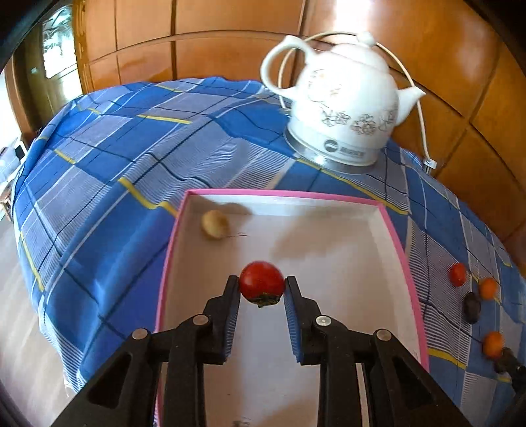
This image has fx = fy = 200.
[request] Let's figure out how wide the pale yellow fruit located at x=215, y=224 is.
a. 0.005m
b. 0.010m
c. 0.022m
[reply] c.
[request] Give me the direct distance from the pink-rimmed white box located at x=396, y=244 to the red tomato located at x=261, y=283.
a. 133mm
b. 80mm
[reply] a.
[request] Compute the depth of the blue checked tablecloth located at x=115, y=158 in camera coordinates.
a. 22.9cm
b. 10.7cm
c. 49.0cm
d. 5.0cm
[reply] a.
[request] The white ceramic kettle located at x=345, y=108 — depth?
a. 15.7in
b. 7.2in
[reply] b.
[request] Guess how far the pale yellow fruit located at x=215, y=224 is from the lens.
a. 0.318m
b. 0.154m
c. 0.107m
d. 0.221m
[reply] b.
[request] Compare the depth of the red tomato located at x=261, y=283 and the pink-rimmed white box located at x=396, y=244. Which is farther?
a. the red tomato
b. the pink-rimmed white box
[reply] b.
